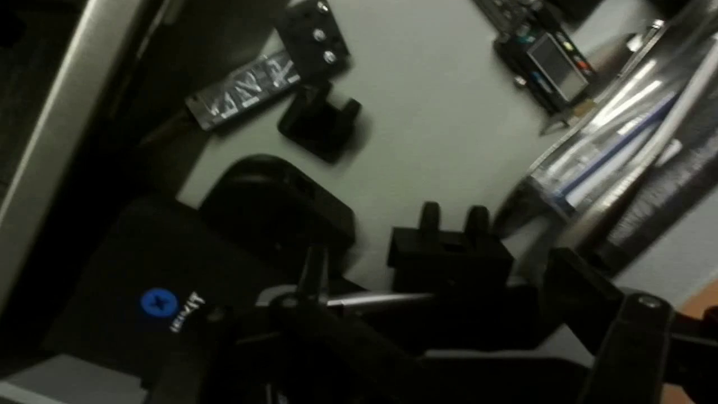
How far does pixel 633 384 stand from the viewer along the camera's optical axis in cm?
7.7

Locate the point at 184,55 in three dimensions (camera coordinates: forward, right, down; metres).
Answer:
(0.230, -0.098, -0.083)

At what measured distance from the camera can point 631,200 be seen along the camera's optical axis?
23.2 centimetres

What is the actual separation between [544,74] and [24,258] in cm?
29.0

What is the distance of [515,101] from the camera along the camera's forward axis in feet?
0.841

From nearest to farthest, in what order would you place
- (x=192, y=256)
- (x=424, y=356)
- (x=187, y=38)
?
(x=187, y=38) < (x=192, y=256) < (x=424, y=356)

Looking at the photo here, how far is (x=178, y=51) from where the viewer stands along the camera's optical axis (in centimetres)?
22.9

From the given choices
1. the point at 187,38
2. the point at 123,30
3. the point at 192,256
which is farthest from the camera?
the point at 192,256

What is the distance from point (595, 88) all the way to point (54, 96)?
28.1cm

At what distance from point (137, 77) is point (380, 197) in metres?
0.161

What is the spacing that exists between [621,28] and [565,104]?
2.13 inches

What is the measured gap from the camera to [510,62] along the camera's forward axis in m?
0.241

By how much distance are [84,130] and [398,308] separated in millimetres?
199

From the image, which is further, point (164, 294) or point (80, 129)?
point (164, 294)

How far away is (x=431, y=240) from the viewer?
0.894ft

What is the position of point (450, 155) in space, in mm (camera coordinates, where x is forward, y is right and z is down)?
(268, 58, -32)

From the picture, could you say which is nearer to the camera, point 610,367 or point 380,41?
point 610,367

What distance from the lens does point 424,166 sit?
0.270 metres

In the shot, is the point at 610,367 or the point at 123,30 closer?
the point at 610,367

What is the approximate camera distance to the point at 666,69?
231 millimetres

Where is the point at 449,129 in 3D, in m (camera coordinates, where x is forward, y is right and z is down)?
(0.261, 0.056, -0.048)

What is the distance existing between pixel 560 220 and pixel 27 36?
399 mm

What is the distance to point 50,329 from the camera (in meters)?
0.255
